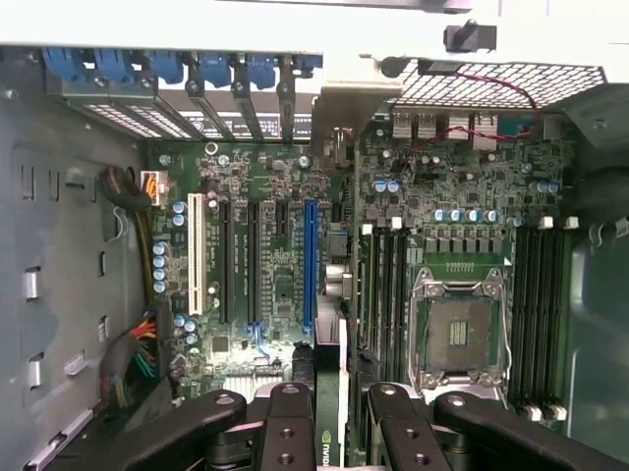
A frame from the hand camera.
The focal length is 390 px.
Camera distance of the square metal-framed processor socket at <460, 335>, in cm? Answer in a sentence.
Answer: The square metal-framed processor socket at <460, 335> sits 29.9 centimeters from the camera.
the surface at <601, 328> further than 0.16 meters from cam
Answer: Yes.
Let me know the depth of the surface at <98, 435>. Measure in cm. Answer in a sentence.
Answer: Looking through the camera, the surface at <98, 435> is about 19.1 centimeters away.
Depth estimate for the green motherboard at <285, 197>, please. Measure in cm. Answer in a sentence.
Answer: The camera is separated from the green motherboard at <285, 197> by 28.5 centimeters.
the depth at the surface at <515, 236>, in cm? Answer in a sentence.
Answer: In camera coordinates, the surface at <515, 236> has a depth of 29.8 centimeters.
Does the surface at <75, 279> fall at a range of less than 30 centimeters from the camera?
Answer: Yes.
